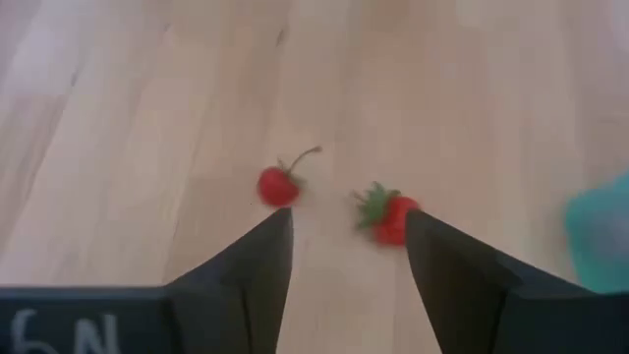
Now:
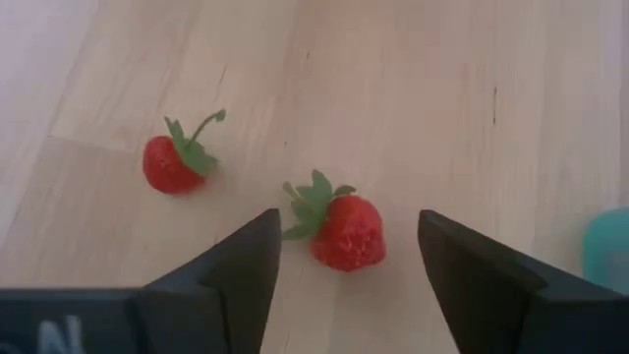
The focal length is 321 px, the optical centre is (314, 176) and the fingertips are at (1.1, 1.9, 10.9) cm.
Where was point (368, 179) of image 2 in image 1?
[404, 185]
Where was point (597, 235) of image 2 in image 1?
[574, 212]
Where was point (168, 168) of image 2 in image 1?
[279, 187]
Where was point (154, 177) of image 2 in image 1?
[268, 194]
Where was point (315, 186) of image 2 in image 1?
[377, 191]
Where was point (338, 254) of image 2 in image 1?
[394, 234]
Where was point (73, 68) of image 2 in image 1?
[199, 131]
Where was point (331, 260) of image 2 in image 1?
[389, 239]
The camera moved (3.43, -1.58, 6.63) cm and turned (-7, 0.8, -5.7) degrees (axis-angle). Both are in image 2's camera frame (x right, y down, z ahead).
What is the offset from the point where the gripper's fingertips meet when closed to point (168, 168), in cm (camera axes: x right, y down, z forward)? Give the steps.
In image 1: (279, 187)
Lens distortion: small
Without the rotation = (279, 187) rotated by (7, -0.8, 5.7) degrees = (275, 144)
Parallax in x = 275 − 168 = 107 px
Pixels from centre = 275 − 314 = -39 px
Depth = (focal length × move right − pixels from centre × move ahead) / parallax = (321 × 3.43 − (-39) × 6.63) / 107 = (1101.03 − (-258.57)) / 107 = 1359.6 / 107 = 12.7 cm
Right of the camera = (x − centre x) × depth / focal length = (168 − 314) × 12.7 / 321 = -5.8 cm
Down from the camera = (y − centre y) × depth / focal length = (168 − 176) × 12.7 / 321 = -0.3 cm
Offset = (right, down, depth) − fingertips = (-5.8, -0.3, 12.7) − (1.1, 1.9, 10.9) = (-6.9, -2.2, 1.8) cm
Between the fingers? no
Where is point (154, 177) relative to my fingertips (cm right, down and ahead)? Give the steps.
In image 1: (268, 194)
Lens distortion: small
Without the rotation = (268, 194) rotated by (7, -0.8, 5.7) degrees = (264, 150)
Parallax in x = 264 − 154 = 110 px
Pixels from centre = 264 − 314 = -50 px
Depth = (focal length × move right − pixels from centre × move ahead) / parallax = (321 × 3.43 − (-50) × 6.63) / 110 = (1101.03 − (-331.5)) / 110 = 1432.53 / 110 = 13.0 cm
Right of the camera = (x − centre x) × depth / focal length = (154 − 314) × 13.0 / 321 = -6.5 cm
Down from the camera = (y − centre y) × depth / focal length = (177 − 176) × 13.0 / 321 = 0.0 cm
Offset = (right, down, depth) − fingertips = (-6.5, 0.0, 13.0) − (1.1, 1.9, 10.9) = (-7.6, -1.9, 2.1) cm
Between the fingers? no
